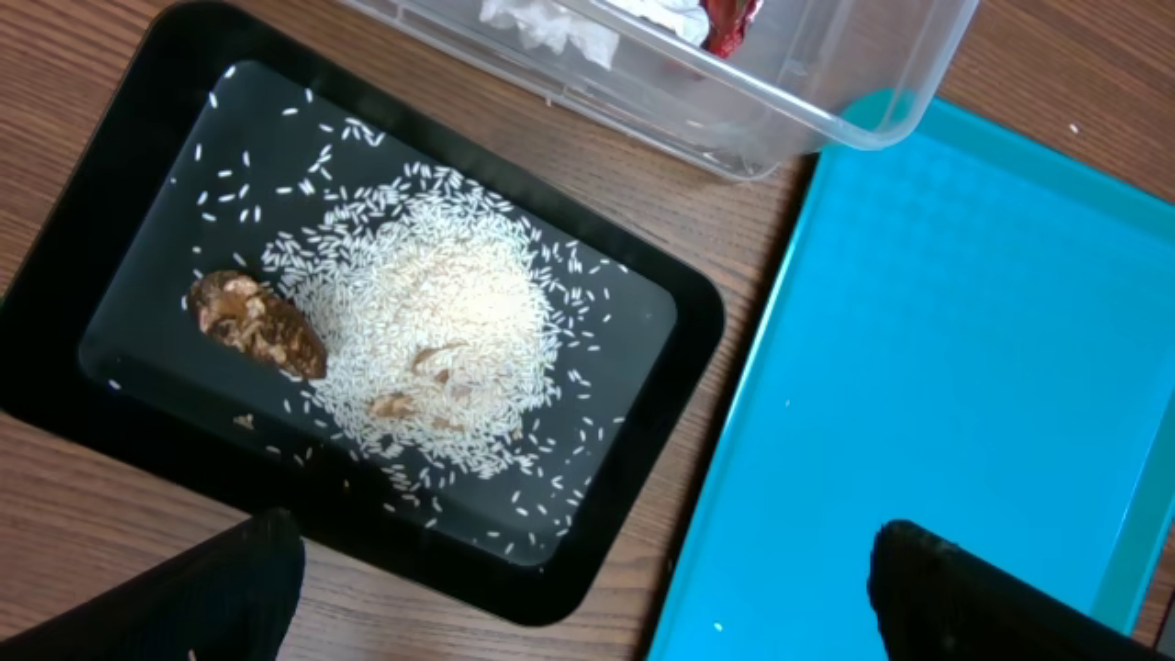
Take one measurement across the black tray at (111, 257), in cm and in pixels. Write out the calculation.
True size ~ 27.1 cm
Opposite edges: (70, 181), (639, 491)
Size in pixels = sqrt((639 - 70)**2 + (491 - 181)**2) = 648 px
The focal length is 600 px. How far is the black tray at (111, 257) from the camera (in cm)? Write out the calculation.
Distance from the camera = focal length * true size / size in pixels = 600 * 27.1 / 648 = 25.1 cm
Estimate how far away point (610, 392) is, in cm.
31.3
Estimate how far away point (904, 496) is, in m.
0.349
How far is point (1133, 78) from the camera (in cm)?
35.6
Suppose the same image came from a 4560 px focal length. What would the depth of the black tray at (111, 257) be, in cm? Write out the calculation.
Distance from the camera = focal length * true size / size in pixels = 4560 * 27.1 / 648 = 190.7 cm
